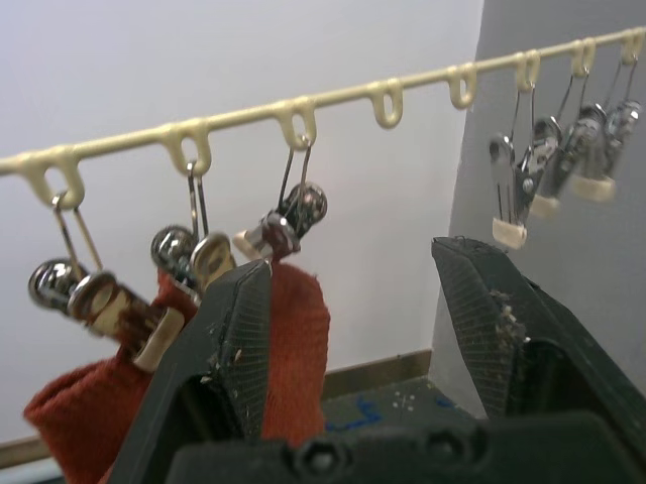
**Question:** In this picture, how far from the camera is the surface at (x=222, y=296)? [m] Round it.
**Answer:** The camera is 0.08m from the surface at (x=222, y=296).

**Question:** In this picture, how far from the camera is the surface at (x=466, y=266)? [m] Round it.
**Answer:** The camera is 0.08m from the surface at (x=466, y=266).

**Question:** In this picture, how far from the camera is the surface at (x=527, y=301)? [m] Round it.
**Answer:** The camera is 0.07m from the surface at (x=527, y=301).

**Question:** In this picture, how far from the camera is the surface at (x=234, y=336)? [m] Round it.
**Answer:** The camera is 0.07m from the surface at (x=234, y=336).

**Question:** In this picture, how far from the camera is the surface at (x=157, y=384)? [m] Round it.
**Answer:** The camera is 0.06m from the surface at (x=157, y=384).

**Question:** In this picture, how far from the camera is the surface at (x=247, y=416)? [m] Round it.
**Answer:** The camera is 0.07m from the surface at (x=247, y=416).

